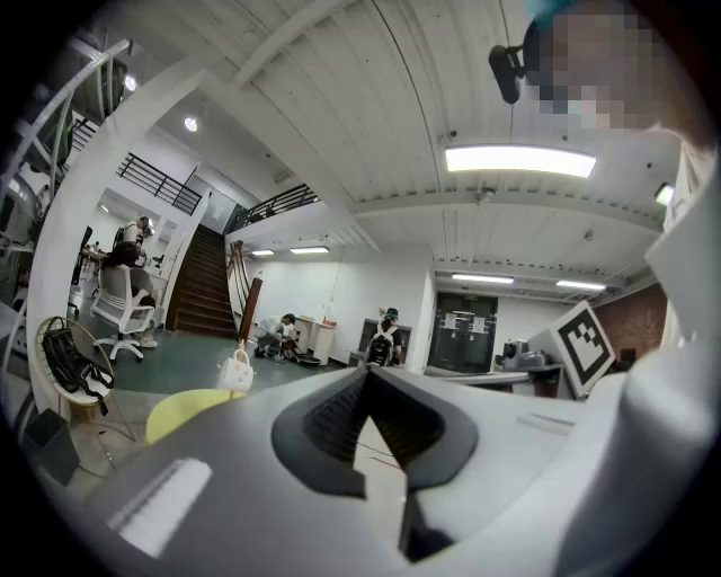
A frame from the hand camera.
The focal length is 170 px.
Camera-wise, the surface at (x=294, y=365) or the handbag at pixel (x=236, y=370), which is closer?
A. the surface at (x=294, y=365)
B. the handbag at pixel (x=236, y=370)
B
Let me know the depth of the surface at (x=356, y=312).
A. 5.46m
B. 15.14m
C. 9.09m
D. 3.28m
D
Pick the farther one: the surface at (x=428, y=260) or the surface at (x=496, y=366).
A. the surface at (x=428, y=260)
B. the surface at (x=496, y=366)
B
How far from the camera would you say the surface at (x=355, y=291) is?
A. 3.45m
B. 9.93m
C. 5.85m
A
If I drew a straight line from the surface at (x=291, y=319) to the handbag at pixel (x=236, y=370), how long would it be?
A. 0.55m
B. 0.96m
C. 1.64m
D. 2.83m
D
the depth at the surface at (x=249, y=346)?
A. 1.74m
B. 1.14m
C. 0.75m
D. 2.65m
D
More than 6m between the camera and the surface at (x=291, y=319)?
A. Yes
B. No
B
